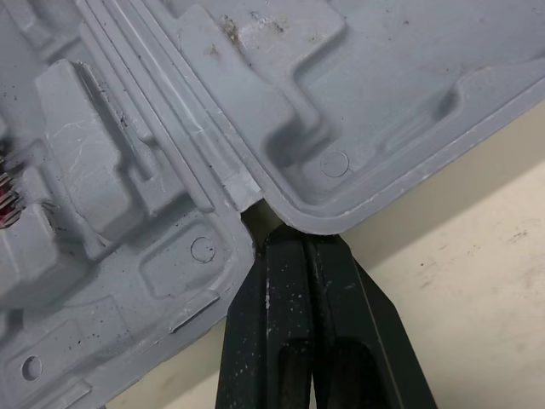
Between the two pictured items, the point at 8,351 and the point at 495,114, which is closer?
the point at 495,114

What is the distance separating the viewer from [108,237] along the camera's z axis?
0.098 meters

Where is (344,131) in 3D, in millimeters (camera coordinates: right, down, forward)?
(21, -22, 98)

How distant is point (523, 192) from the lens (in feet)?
0.311

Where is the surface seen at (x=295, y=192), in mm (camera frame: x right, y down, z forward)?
(6, -3, 87)

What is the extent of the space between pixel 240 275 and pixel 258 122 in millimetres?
41

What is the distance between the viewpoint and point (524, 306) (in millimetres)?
89

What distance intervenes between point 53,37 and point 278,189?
0.116 meters

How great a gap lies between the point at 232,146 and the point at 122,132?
0.042m

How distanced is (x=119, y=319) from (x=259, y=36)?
0.101m

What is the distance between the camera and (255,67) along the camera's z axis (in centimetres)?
10.7

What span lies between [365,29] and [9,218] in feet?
0.431

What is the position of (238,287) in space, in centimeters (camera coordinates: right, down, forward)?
(-0.9, 2.0, 7.9)

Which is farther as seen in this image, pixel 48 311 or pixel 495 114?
pixel 48 311

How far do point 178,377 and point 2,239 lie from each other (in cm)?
7.1

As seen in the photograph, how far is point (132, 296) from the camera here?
9.9 centimetres

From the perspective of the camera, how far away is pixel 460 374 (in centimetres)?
8.8

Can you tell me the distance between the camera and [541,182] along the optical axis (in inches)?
3.71

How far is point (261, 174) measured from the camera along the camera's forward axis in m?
0.086

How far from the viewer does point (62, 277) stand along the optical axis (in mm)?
102
